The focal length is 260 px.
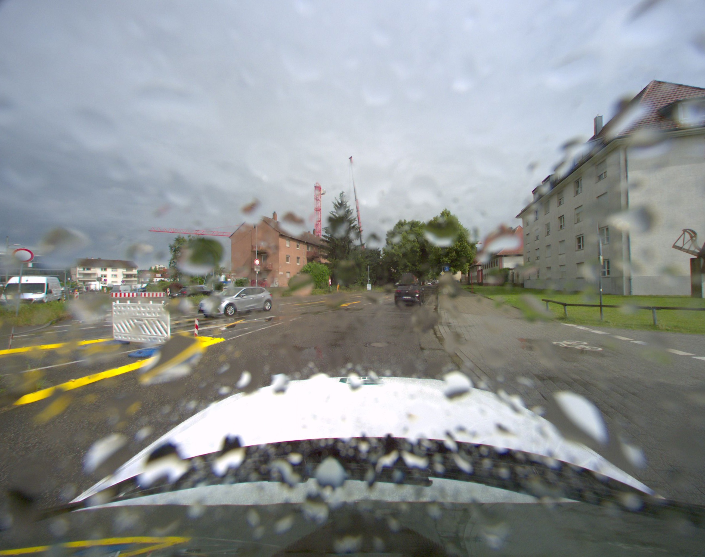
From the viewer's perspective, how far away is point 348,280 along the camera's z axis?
160 feet

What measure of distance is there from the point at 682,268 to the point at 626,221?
15.5ft

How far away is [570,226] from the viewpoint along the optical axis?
90.0ft

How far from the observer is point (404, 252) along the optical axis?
192ft

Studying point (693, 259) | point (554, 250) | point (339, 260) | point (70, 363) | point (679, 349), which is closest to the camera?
point (70, 363)

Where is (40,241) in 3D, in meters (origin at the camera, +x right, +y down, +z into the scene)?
(-13.38, -1.49, 11.15)

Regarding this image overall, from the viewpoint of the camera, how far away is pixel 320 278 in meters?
43.9

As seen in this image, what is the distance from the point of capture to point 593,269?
23.5m

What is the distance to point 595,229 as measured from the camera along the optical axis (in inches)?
910

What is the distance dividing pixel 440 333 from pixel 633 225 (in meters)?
21.8

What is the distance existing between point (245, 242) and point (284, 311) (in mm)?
33007

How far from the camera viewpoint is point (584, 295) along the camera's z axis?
815 inches

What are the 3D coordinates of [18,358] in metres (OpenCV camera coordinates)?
(-7.19, 1.70, 5.59)

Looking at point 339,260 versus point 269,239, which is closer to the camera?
point 269,239

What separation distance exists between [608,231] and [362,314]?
2298 centimetres

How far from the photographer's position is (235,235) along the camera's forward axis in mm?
44176

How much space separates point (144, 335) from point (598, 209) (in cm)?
3147

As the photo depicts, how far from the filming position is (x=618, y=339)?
21.8 ft

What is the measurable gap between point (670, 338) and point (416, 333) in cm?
630

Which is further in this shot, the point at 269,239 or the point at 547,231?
the point at 269,239

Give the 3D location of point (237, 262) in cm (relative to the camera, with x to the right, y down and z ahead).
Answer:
(-1984, -237, 4380)

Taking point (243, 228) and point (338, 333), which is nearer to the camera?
point (338, 333)

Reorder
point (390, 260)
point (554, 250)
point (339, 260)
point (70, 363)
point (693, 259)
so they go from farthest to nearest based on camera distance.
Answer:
1. point (390, 260)
2. point (339, 260)
3. point (554, 250)
4. point (693, 259)
5. point (70, 363)
